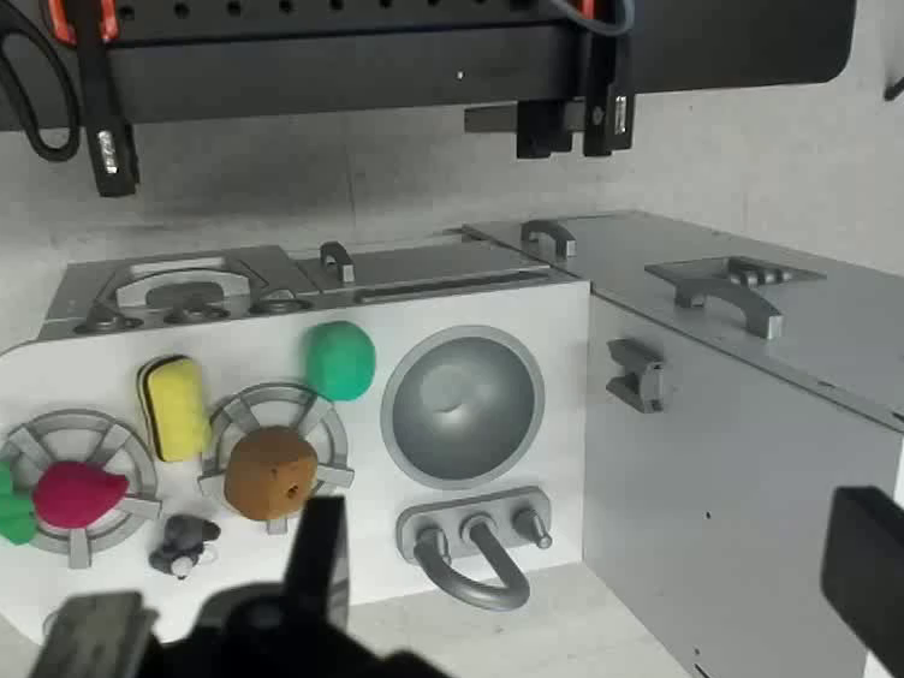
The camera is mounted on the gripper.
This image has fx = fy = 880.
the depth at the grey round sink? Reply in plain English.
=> Around 86.0 cm.
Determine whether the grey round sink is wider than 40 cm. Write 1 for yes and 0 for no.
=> 0
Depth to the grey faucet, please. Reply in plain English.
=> Roughly 80.1 cm.
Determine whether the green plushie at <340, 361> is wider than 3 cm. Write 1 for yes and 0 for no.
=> 1
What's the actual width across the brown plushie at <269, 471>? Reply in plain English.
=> Something like 8.1 cm.
